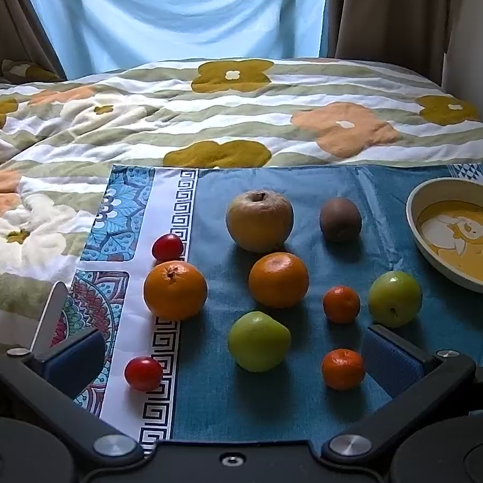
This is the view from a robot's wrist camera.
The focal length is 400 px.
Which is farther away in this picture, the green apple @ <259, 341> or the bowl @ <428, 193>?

The bowl

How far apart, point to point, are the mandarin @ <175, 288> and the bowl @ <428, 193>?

34.4 cm

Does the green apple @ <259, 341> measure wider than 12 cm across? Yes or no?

No

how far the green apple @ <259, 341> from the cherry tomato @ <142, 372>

10.1 cm

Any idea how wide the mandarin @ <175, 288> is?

5.9 cm

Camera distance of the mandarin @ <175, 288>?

35.5 cm

